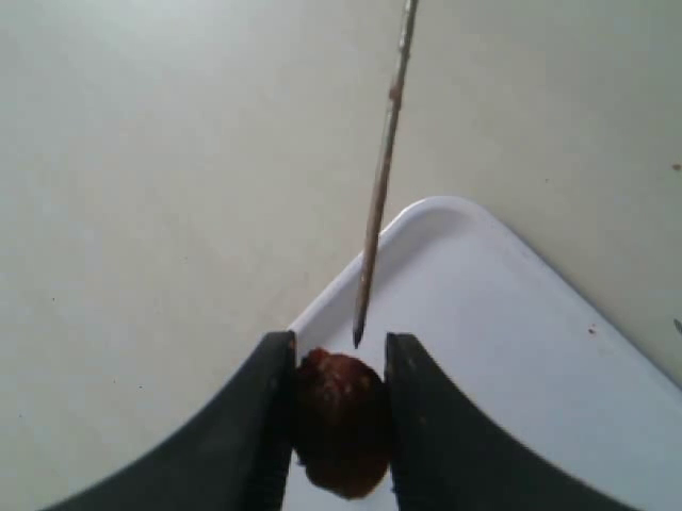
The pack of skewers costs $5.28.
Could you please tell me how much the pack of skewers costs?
$5.28
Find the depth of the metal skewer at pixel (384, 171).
268 mm
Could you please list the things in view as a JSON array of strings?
["black gripper fingers", "dark reddish-brown lump", "thin pointed stick", "white tray", "pale surface"]
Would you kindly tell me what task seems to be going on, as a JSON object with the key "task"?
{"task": "holding a dark reddish-brown item near the tip of a thin pointed stick, possibly to skewer it"}
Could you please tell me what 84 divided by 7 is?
12
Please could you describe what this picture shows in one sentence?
Two black gripper fingers hold a dark reddish-brown lump by the tip of a thin pointed stick, above a white tray on a pale surface.
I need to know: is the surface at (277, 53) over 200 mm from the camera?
Yes
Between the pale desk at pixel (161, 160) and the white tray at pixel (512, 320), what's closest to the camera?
The white tray
